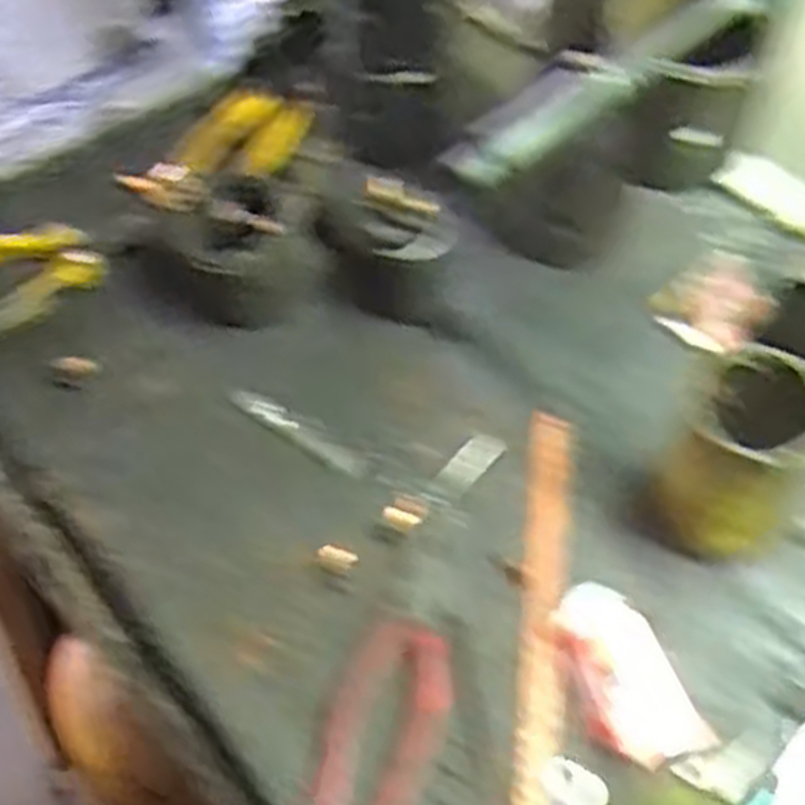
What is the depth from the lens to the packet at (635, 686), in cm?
62.1
